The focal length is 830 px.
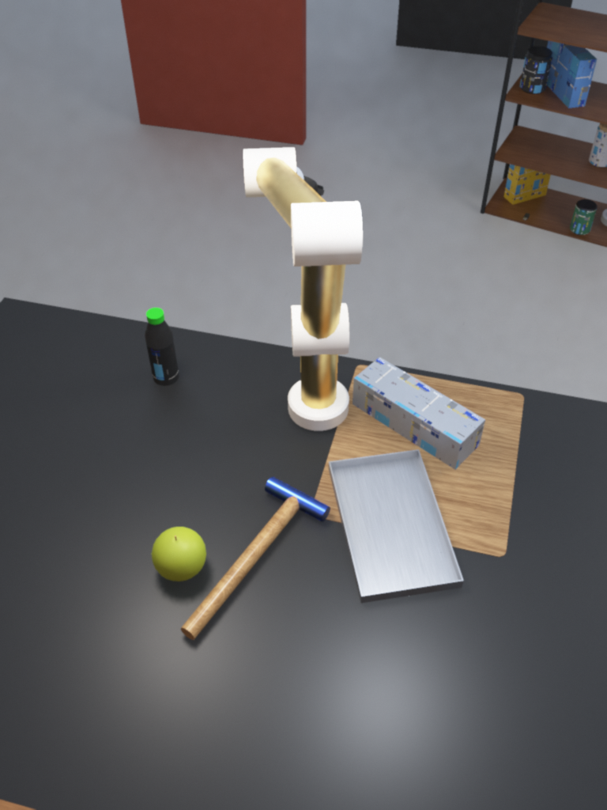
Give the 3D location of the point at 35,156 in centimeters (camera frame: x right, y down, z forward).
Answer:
(-110.9, -103.1, 344.9)

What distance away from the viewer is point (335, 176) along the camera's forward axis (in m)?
3.336

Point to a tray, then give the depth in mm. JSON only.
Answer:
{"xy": [393, 527], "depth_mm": 1322}

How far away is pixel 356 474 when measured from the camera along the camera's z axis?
1395mm

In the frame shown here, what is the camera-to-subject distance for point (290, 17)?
312.0 centimetres

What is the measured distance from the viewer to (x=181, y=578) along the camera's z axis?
1.228 metres

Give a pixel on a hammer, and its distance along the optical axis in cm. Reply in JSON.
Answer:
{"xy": [255, 550], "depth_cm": 126.8}

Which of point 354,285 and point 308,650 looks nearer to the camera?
point 308,650

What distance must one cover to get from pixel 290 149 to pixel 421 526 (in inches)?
26.75

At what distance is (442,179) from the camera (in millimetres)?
3317

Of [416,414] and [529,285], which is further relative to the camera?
[529,285]

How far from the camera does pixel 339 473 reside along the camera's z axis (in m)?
1.396

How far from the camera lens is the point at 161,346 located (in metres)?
1.470

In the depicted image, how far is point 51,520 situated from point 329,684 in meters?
0.520

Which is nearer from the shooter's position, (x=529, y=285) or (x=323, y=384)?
(x=323, y=384)

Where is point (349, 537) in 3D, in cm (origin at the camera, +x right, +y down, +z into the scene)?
(7.3, 20.8, 130.9)

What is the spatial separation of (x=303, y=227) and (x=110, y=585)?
23.96 inches

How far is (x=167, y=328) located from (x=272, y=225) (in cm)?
173.1

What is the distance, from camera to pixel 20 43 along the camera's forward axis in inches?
164.31
